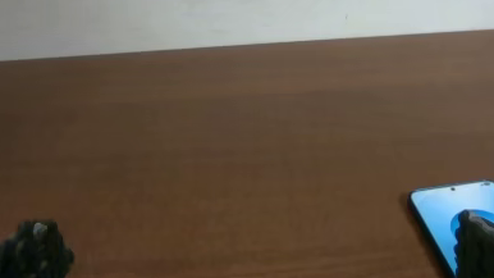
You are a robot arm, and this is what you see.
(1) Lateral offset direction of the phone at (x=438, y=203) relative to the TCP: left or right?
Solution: right
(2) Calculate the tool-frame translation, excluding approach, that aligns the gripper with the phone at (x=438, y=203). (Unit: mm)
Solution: right 135mm / down 145mm
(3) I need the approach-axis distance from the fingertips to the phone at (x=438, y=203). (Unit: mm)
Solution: roughly 181mm
